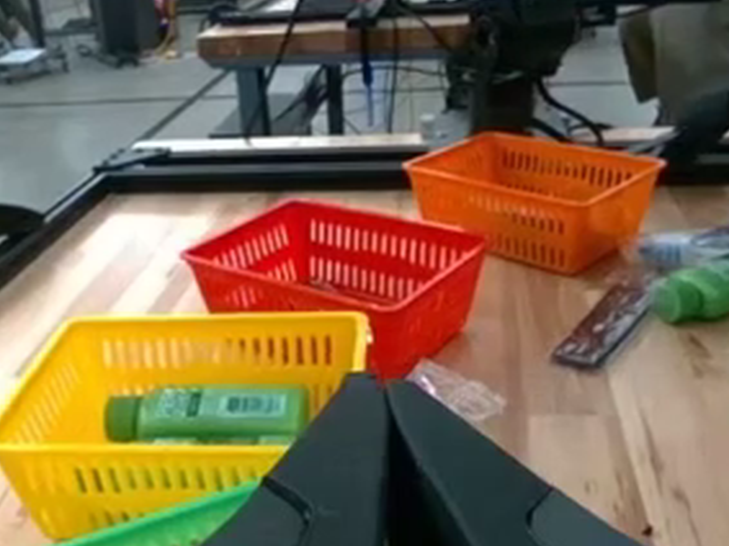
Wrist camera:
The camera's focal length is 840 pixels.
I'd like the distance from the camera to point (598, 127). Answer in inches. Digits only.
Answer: 37.3
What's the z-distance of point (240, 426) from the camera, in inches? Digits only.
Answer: 17.6
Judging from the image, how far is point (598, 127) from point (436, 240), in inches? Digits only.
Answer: 16.5
